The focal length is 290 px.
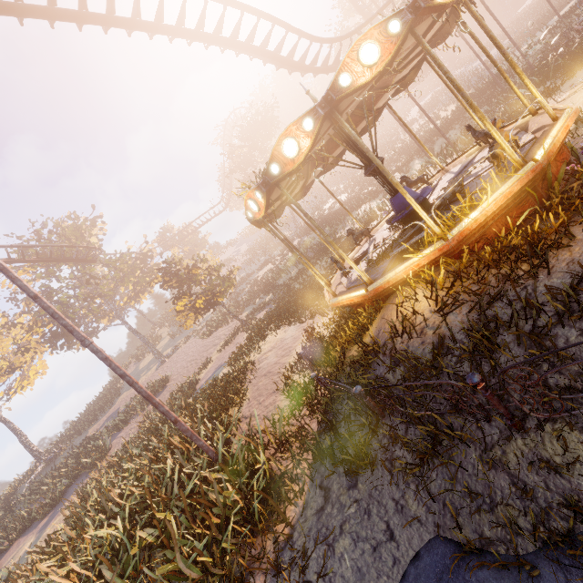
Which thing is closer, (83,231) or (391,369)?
(391,369)

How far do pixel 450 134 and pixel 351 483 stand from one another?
95.9 ft

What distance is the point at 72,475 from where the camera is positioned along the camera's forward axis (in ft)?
65.5

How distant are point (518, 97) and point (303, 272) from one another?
15.6 m

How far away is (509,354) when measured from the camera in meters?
3.72

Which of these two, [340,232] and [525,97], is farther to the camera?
[340,232]

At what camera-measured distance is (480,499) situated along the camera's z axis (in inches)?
134

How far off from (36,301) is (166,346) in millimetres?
36566

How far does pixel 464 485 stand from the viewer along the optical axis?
3.63 meters

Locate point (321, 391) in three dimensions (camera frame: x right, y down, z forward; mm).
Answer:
(693, 2334, 6820)

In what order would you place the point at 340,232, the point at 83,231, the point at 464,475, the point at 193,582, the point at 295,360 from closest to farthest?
the point at 464,475, the point at 193,582, the point at 295,360, the point at 340,232, the point at 83,231

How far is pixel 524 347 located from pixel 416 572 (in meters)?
3.06

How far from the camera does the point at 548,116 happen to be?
634 centimetres

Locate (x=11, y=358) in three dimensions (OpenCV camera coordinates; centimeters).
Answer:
(-3001, 717, 3123)

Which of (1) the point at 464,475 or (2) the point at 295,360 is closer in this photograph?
(1) the point at 464,475

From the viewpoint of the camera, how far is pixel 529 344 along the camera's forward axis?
3.61 metres

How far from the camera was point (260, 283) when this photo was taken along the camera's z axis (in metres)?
32.6

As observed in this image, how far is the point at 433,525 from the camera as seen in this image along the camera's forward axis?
12.4ft

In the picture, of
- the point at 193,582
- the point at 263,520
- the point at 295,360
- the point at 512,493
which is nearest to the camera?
the point at 512,493

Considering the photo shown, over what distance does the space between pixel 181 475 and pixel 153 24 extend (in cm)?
1572

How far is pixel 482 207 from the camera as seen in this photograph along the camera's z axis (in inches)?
220

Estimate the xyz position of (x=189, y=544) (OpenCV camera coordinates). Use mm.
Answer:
(-1777, 4383, 5055)

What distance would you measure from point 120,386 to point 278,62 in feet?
132
